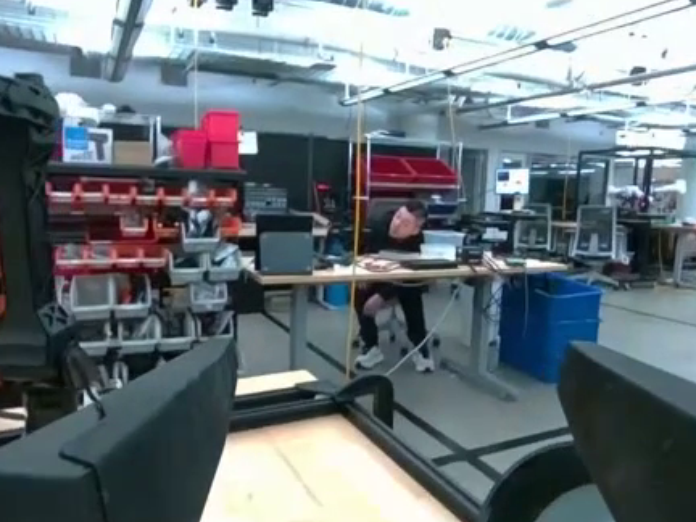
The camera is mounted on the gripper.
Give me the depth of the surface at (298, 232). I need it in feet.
7.4 feet.
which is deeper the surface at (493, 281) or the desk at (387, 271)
The surface at (493, 281).
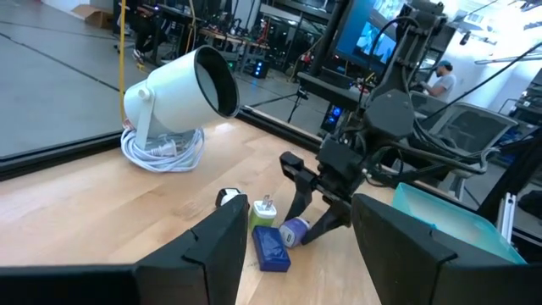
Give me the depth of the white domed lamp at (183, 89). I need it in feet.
1.2 feet.
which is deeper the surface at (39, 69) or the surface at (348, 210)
The surface at (39, 69).
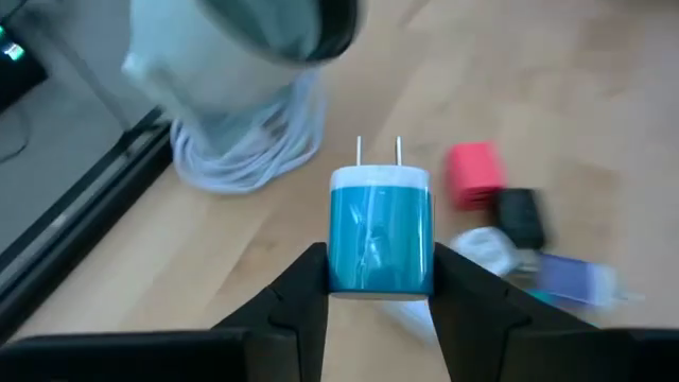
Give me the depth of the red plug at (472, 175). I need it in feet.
0.8 feet.
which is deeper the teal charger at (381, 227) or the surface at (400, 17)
The surface at (400, 17).
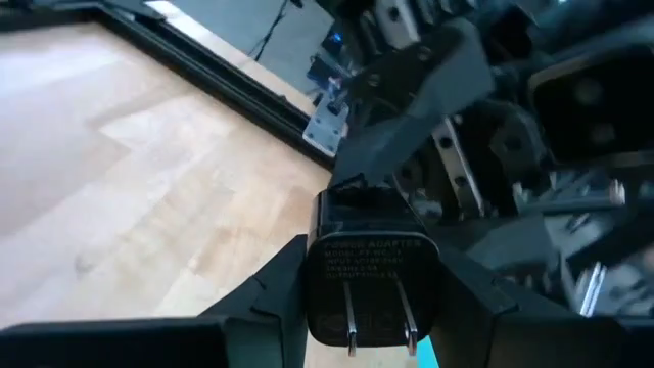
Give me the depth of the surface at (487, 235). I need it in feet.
0.4 feet.
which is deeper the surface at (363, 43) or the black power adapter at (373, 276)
The surface at (363, 43).
